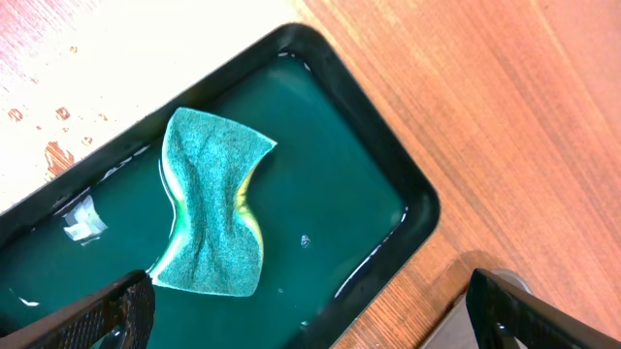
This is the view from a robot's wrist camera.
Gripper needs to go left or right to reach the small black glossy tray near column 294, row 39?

Left.

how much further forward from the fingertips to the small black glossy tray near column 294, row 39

It's 7 in.

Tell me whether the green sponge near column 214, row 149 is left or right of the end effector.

For the green sponge near column 214, row 149, it's left.

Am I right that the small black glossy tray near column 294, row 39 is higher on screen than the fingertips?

Yes.

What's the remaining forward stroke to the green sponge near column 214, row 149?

About 4 in, forward only.

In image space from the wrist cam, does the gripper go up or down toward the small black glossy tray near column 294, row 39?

Needs to go up.

